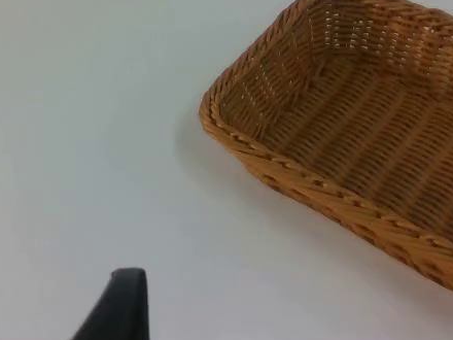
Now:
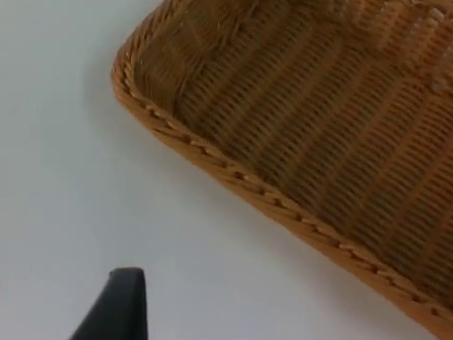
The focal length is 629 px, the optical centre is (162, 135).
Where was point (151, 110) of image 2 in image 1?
[235, 136]
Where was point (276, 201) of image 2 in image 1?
[355, 203]
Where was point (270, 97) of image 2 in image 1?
[343, 137]
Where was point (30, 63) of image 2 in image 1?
[128, 124]
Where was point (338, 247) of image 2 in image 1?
[418, 238]
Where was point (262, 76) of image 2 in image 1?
[334, 121]
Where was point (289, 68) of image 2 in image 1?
[359, 113]
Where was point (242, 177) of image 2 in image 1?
[321, 184]
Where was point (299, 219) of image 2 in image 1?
[378, 217]
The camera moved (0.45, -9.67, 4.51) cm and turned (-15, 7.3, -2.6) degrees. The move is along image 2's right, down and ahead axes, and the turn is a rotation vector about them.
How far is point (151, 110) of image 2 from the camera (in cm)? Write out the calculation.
Same point in image 1: (235, 136)
Lens distortion: small
With the camera's turn undone = (235, 136) rotated by (15, -7.3, 2.6) degrees = (159, -30)
Shift in y = -30 - 110 = -140 px
Pixels from centre = -30 - 135 = -165 px
Depth = (focal length * move down - pixels from centre * move ahead) / shift = (629 * (-9.67) - (-165) * 4.51) / (-140) = (-6082.43 - (-744.15)) / (-140) = -5338.28 / (-140) = 38.1 cm
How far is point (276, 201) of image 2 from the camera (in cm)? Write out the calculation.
Same point in image 1: (355, 203)
Lens distortion: small
With the camera's turn undone = (355, 203) rotated by (15, -7.3, 2.6) degrees = (271, 44)
Shift in y = 44 - 201 = -157 px
Pixels from centre = 44 - 135 = -91 px
Depth = (focal length * move down - pixels from centre * move ahead) / shift = (629 * (-9.67) - (-91) * 4.51) / (-157) = (-6082.43 - (-410.41)) / (-157) = -5672.02 / (-157) = 36.1 cm
